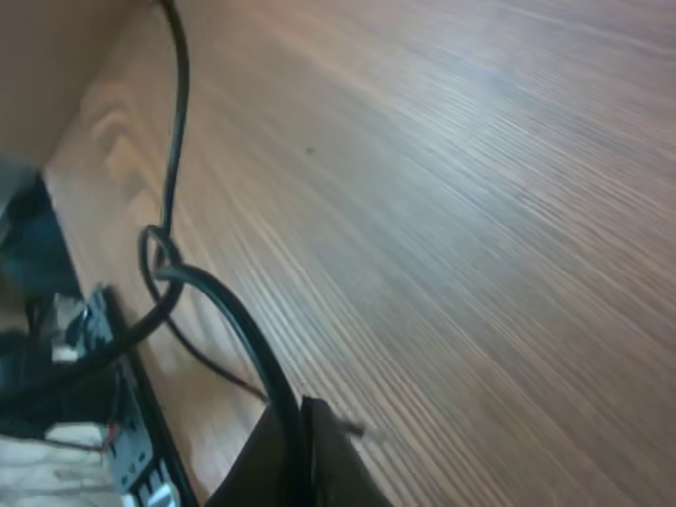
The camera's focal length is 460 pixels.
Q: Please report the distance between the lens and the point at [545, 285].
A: It's 0.267 metres away.
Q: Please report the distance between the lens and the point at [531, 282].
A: It's 0.272 metres away.
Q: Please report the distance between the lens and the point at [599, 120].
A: It's 0.269 metres away.
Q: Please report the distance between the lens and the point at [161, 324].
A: It's 0.470 metres away.
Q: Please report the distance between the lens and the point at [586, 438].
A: It's 0.241 metres away.
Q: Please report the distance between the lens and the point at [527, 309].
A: It's 0.270 metres away.
